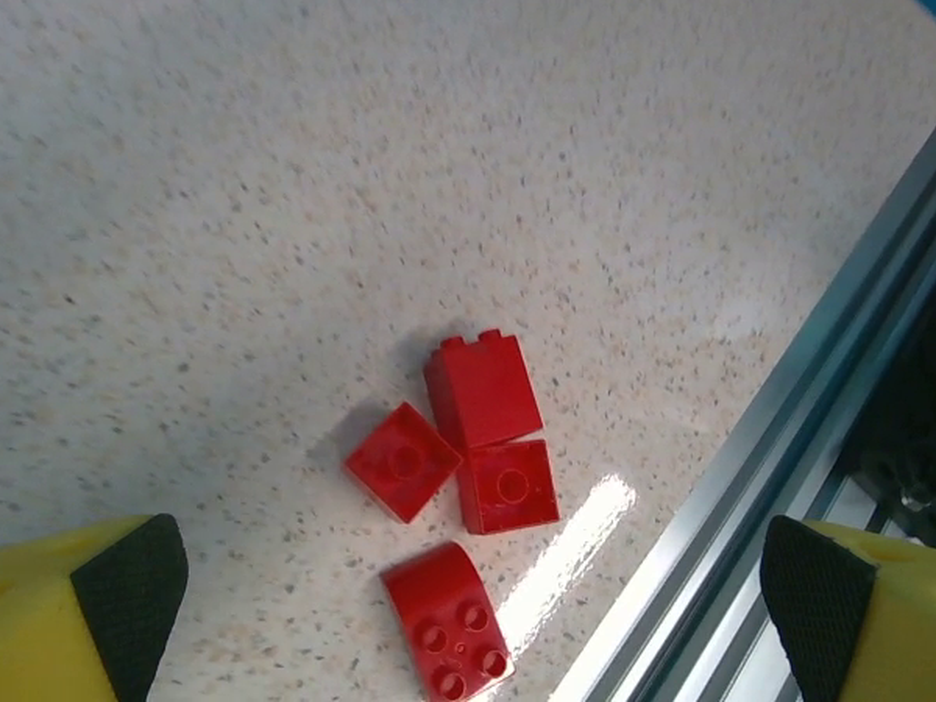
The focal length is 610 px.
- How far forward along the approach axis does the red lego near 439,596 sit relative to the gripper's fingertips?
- 7.8 centimetres.
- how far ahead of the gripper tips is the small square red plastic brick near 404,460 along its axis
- 10.6 centimetres.
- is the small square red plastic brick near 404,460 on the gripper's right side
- No.
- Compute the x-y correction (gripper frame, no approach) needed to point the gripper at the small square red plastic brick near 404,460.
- Left by 2.5 centimetres, down by 7.0 centimetres.
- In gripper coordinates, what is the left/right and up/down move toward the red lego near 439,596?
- Left by 1.2 centimetres, down by 10.8 centimetres.
